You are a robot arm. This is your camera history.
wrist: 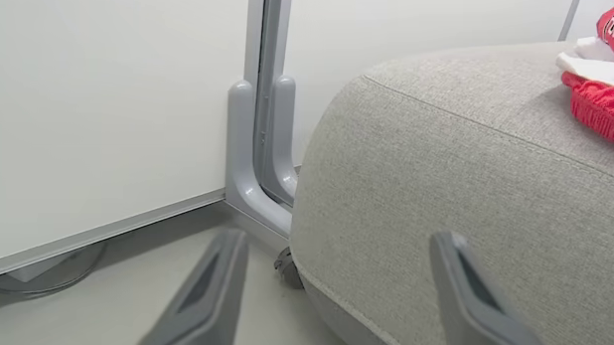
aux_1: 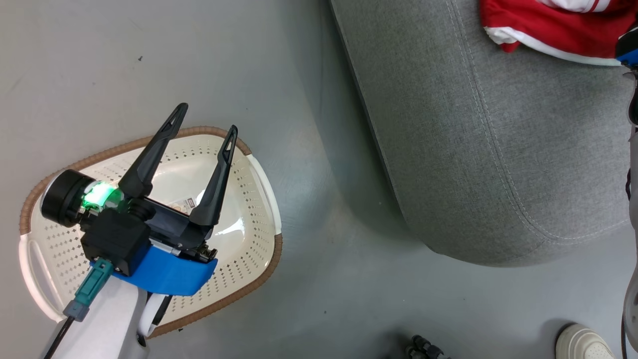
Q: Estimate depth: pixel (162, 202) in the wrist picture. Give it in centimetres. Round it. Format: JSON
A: {"value_cm": 66}
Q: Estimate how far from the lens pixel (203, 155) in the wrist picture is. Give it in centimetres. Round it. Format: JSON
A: {"value_cm": 68}
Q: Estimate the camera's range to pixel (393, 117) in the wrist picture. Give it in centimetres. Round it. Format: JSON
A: {"value_cm": 40}
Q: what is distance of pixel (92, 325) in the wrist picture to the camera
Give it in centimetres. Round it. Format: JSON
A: {"value_cm": 57}
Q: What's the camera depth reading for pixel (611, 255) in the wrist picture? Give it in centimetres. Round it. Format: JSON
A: {"value_cm": 28}
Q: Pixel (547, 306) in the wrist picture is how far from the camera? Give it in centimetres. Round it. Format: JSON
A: {"value_cm": 30}
